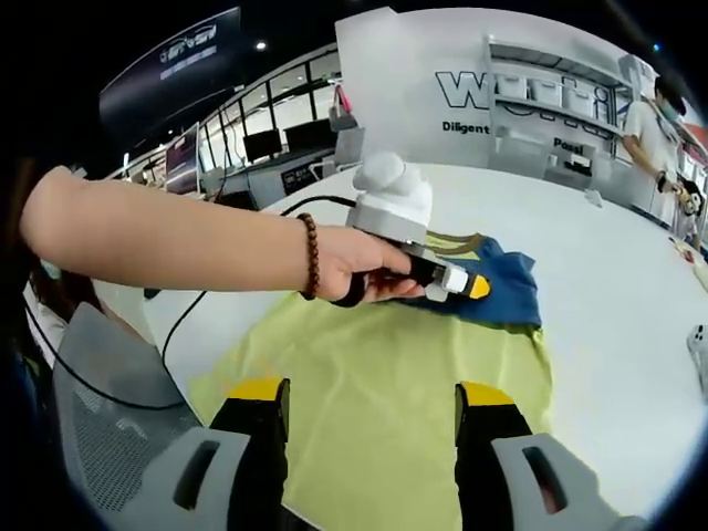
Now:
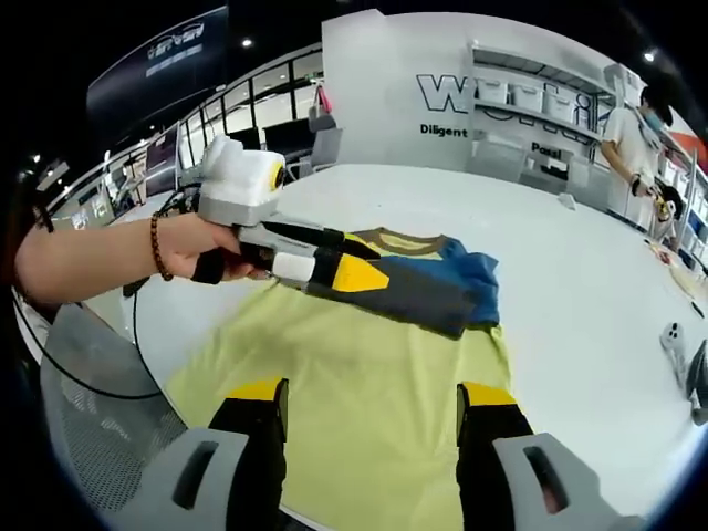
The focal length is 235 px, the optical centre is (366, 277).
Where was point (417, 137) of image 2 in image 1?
[440, 135]
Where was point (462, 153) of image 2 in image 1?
[486, 150]
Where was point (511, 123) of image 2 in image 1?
[532, 118]
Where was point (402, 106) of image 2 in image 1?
[422, 104]
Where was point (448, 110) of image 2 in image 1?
[469, 106]
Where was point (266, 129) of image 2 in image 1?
[286, 131]
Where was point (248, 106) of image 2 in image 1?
[267, 109]
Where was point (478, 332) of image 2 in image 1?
[520, 336]
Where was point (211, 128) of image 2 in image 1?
[232, 131]
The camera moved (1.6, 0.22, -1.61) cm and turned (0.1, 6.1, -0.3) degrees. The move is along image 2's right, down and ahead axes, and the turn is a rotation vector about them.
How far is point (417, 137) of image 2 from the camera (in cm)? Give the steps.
In image 1: (440, 135)
Lens distortion: too large to triangulate
Depth by eye ≈ 230.7 cm
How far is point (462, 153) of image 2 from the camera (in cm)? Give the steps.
In image 1: (486, 150)
Lens distortion: too large to triangulate
Depth by eye ≈ 221.7 cm
